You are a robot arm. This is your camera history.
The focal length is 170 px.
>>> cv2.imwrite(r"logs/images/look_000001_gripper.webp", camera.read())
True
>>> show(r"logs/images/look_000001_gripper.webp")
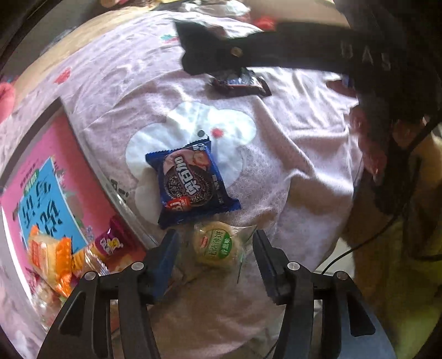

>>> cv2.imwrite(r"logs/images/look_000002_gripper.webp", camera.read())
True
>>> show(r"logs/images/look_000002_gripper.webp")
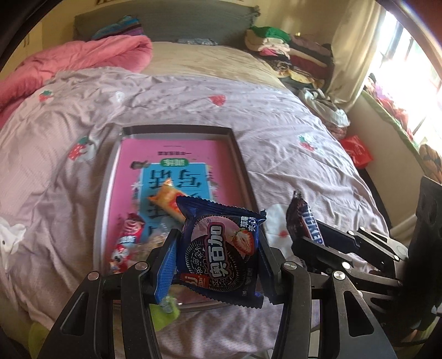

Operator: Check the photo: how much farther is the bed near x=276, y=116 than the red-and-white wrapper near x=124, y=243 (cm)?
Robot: 29.6cm
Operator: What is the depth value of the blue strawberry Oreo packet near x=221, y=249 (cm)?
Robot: 10.1cm
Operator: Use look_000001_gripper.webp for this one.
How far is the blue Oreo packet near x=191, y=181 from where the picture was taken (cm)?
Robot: 13.6cm
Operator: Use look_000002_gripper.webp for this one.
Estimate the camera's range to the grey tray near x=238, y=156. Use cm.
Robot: 30.6cm
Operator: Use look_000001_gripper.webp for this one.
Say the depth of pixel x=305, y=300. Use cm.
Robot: 5.0cm
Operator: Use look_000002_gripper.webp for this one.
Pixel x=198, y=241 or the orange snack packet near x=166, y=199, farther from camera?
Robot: the orange snack packet near x=166, y=199
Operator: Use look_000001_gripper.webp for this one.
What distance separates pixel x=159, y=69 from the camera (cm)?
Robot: 18.3cm
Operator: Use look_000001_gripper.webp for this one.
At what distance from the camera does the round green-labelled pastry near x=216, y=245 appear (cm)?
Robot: 11.8cm
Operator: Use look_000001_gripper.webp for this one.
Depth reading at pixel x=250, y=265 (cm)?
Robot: 14.0cm
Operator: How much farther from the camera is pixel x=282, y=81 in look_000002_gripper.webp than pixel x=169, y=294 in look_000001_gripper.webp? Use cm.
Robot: 120.6cm
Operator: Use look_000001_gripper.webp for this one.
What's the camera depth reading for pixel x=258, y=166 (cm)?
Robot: 15.7cm
